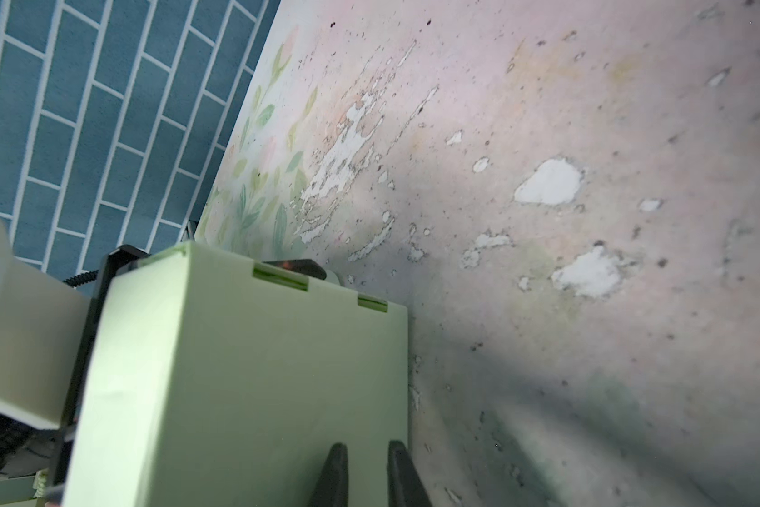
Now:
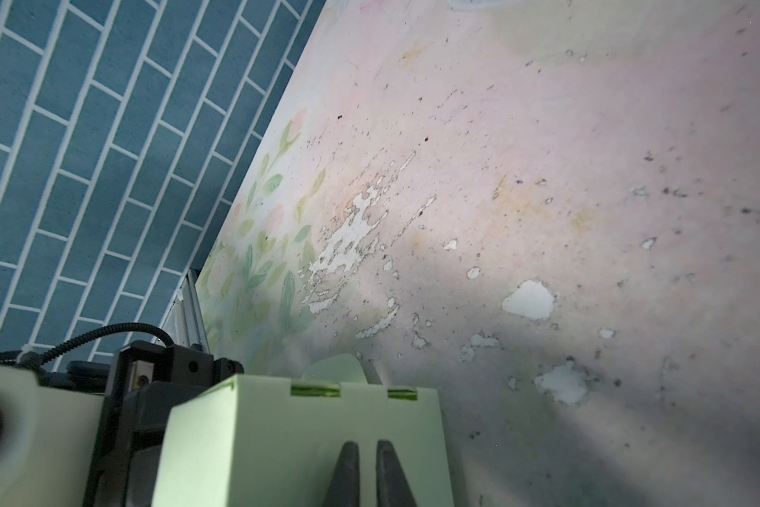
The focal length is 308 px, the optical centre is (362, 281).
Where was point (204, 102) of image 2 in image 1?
[190, 30]
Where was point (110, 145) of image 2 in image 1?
[92, 82]
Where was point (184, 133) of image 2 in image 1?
[170, 68]
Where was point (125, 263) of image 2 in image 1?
[122, 213]
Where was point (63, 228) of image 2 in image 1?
[53, 175]
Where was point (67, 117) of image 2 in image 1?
[42, 48]
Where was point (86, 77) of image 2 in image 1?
[56, 1]
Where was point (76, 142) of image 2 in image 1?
[55, 78]
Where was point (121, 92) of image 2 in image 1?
[97, 19]
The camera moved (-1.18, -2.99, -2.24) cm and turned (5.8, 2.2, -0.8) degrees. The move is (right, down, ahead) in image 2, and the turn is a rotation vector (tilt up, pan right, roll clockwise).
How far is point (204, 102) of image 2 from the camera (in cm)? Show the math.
Same point in image 1: (190, 30)
Lens distortion: small, but non-square pixels can throw off triangulation
Estimated depth ≈ 49.4 cm
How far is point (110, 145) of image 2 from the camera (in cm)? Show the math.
Same point in image 1: (92, 82)
Lens distortion: small, but non-square pixels can throw off triangulation
Estimated depth ≈ 45.6 cm
